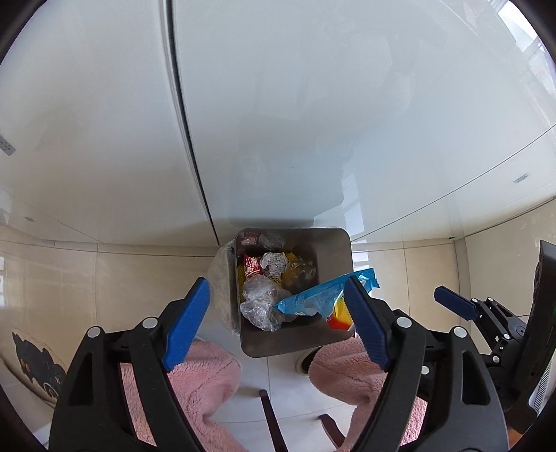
(1) Estimate the true distance between point (210, 126) and point (333, 220). A rough figure will do.
Solution: 11 inches.
(2) Tell which is farther away: point (135, 204) or point (293, 263).
Solution: Point (293, 263).
(3) Which of the two, point (399, 70) or point (333, 220), is further from the camera?
Solution: Point (333, 220).
(4) Point (293, 263) is how far from point (370, 56)? A rough figure will do.
Solution: 16 inches.
(5) Guess how far point (140, 122) is from the lens. A rough figure will do.
Solution: 4 inches.
(6) Has point (370, 56) got more than 2 inches of space between it and the camera? True or false?
Solution: True.
(7) If I'm looking through this camera, how far away is point (210, 126)? A rough figure will do.
Solution: 5 inches.
(8) How far is point (135, 204) to point (399, 70)? A rough figure will do.
Solution: 12 inches.
